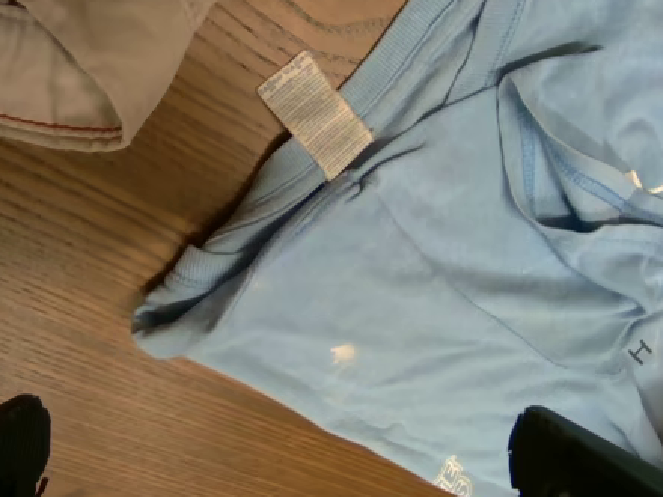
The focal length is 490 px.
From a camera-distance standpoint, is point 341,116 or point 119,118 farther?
point 341,116

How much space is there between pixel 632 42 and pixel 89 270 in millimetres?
263

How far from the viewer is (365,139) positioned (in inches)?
8.40

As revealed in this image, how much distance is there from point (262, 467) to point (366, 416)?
6.7cm

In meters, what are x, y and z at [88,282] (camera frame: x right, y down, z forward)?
(-0.107, 0.015, 0.205)

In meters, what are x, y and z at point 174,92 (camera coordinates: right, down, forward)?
(-0.062, -0.061, 0.186)

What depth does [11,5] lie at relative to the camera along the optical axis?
0.12 metres

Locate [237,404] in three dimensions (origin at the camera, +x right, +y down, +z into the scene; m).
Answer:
(-0.050, 0.082, 0.255)

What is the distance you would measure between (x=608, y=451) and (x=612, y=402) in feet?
0.98

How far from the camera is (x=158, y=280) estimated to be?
21.5 cm

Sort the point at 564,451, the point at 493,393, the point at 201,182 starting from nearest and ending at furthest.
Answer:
1. the point at 564,451
2. the point at 201,182
3. the point at 493,393

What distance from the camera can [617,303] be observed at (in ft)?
0.95

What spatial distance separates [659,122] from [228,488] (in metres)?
0.30

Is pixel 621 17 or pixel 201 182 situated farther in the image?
pixel 621 17

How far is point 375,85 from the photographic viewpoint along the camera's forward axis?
0.21 m

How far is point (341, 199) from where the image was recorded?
214 millimetres

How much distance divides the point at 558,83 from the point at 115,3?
189mm

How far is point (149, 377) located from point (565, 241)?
21.9cm

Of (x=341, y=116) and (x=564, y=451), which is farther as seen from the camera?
(x=341, y=116)

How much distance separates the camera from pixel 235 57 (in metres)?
0.19

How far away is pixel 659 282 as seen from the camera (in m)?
0.29

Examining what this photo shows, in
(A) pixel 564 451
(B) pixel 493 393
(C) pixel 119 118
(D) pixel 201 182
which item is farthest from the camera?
(B) pixel 493 393

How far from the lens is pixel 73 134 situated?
14.0cm
